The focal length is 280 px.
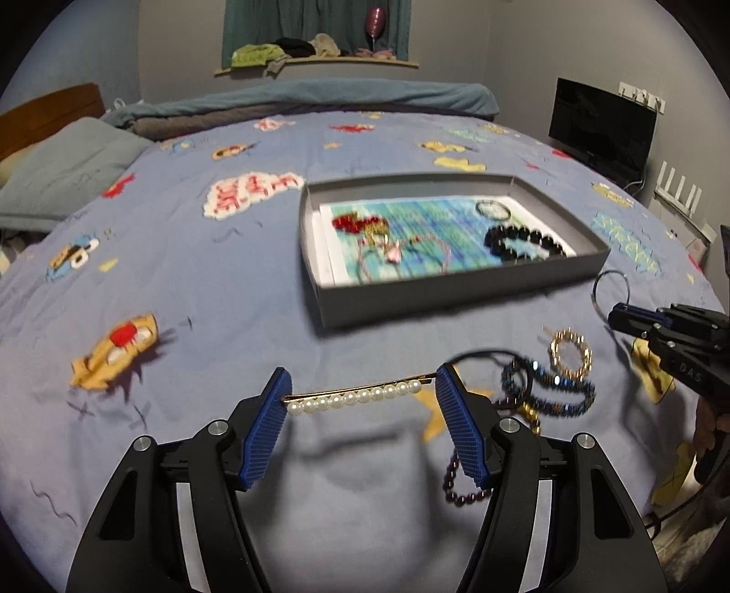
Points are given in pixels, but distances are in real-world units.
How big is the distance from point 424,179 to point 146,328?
33.9 centimetres

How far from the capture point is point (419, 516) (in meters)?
0.108

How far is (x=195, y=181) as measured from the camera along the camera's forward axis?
1.339 ft

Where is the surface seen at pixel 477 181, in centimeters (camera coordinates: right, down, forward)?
(15.1, -16.1, 33.2)

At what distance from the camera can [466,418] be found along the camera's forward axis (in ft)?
0.265

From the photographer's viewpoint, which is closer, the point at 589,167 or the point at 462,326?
the point at 462,326

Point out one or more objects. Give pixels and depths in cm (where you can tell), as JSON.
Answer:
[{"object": "bangle", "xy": [594, 292]}, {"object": "box", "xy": [456, 292], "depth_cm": 18.6}, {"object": "pearl hair pin", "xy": [355, 397], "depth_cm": 11.1}, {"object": "dark monitor", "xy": [603, 127]}]

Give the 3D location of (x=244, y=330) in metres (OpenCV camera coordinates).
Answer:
(-0.085, 0.021, 0.186)

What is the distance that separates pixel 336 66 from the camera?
63.10 inches

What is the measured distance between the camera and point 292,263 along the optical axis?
0.785ft

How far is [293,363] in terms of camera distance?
0.541ft

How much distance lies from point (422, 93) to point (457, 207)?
1.020 metres

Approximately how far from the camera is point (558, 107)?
1099mm

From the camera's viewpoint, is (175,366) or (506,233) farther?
(506,233)

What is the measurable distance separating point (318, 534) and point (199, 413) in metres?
0.091

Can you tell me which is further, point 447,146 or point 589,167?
point 589,167

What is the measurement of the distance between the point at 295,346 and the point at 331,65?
2.332 m

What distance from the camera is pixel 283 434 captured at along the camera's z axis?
130 mm
